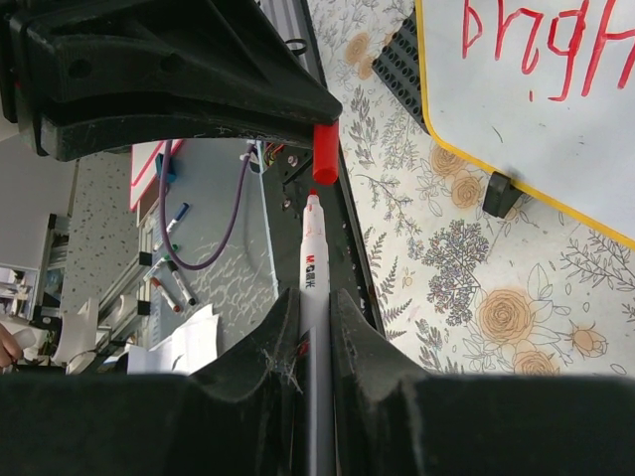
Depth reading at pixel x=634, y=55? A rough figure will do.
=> 190 mm
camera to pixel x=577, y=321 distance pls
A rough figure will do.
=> 271 mm
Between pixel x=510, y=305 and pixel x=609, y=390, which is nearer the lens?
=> pixel x=609, y=390
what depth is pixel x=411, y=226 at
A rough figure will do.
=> 390 mm
